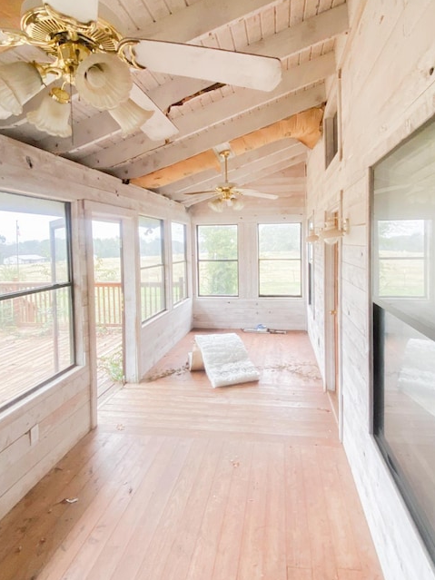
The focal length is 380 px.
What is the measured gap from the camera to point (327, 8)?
2.64 metres

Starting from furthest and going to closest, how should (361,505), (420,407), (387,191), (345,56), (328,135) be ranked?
(328,135) → (345,56) → (361,505) → (387,191) → (420,407)

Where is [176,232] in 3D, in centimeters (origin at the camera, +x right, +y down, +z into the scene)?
(-75, -104, 711)

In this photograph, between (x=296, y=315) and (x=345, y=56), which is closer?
(x=345, y=56)

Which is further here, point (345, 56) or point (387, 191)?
point (345, 56)

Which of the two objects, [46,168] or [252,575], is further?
[46,168]

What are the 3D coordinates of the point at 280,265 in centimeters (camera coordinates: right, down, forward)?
(127, -49, 784)

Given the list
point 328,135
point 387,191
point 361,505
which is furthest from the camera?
point 328,135

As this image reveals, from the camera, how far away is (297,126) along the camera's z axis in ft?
14.1

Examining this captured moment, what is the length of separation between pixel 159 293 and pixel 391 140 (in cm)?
483

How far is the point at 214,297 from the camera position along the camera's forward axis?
26.4ft

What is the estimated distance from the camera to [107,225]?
5097mm

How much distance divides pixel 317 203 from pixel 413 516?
4.23 m

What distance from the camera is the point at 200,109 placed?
3.45m

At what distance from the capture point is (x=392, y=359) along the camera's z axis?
6.12 feet

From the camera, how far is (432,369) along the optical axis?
4.38 feet

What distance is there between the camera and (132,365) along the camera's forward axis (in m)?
4.85

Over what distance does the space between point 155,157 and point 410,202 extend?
3.37 metres

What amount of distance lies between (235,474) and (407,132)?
2.47m

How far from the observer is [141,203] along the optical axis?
509 cm

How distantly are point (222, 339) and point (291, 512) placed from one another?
329cm

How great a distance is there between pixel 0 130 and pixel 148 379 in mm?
3340

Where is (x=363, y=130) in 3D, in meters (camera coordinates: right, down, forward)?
(0.85, -0.93, 2.29)
